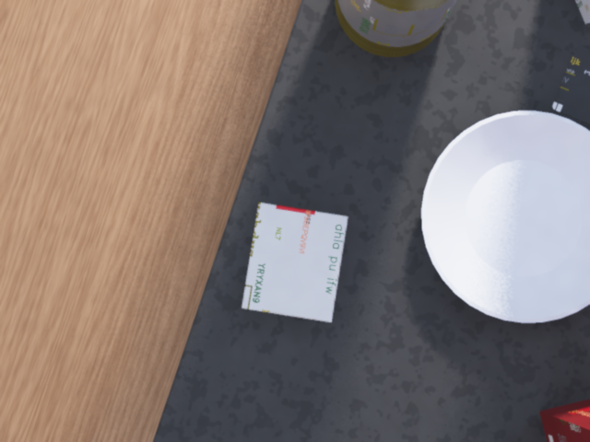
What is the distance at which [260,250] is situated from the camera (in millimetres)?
992

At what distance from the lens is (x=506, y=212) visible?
40.16 inches

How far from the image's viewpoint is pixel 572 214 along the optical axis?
102.0 cm

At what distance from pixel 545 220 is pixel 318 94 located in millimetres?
198

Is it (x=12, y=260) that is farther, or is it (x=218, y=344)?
(x=12, y=260)

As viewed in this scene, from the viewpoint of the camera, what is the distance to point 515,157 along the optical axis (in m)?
1.022

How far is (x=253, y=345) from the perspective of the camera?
1016mm

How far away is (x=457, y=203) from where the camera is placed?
1017 millimetres

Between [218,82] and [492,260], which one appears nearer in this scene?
[492,260]

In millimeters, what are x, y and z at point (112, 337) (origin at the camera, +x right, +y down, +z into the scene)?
(-249, 160, 1836)

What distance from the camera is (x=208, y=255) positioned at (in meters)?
1.844

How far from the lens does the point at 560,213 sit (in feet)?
3.347

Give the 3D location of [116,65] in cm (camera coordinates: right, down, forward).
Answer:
(-24.8, -21.6, 186.3)

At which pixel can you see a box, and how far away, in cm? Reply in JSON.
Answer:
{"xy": [295, 262], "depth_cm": 99.1}

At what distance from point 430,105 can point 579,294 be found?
182 millimetres

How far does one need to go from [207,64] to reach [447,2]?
100.3 cm

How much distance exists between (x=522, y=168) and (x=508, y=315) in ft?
0.377
